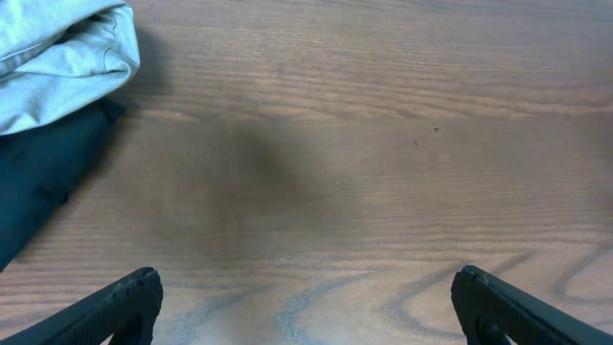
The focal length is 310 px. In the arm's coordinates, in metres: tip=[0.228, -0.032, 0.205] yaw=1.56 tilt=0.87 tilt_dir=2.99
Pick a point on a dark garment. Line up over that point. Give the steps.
Dark garment: at (50, 152)
Where the gripper would land: (268, 298)
Error right in the image ≈ -0.178 m
Error up in the image ≈ 0.099 m
Image right, in the arm's axes = (cos(yaw), sin(yaw)) = (cos(1.56), sin(1.56)) = (0.011, 1.000)
Image up, in the arm's axes = (-sin(yaw), cos(yaw)) = (-1.000, 0.011)
Move = error right · image right + error up · image up = -0.178 · (0.011, 1.000) + 0.099 · (-1.000, 0.011) = (-0.101, -0.177) m
New position = tip + move = (0.228, -0.032) + (-0.101, -0.177) = (0.127, -0.209) m
Length of the move = √((-0.101)² + (-0.177)²) = 0.204 m
Lined up before the move (within 0.02 m)? 0.204 ≥ 0.02, so no
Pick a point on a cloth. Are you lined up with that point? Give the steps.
Cloth: at (69, 46)
Where the gripper would land: (268, 298)
Error right in the image ≈ -0.167 m
Error up in the image ≈ 0.171 m
Image right, in the arm's axes = (cos(yaw), sin(yaw)) = (cos(1.56), sin(1.56)) = (0.011, 1.000)
Image up, in the arm's axes = (-sin(yaw), cos(yaw)) = (-1.000, 0.011)
Move = error right · image right + error up · image up = -0.167 · (0.011, 1.000) + 0.171 · (-1.000, 0.011) = (-0.173, -0.165) m
New position = tip + move = (0.228, -0.032) + (-0.173, -0.165) = (0.055, -0.197) m
Length of the move = √((-0.173)² + (-0.165)²) = 0.239 m
Lined up (within 0.02 m)? 0.239 ≥ 0.02, so no
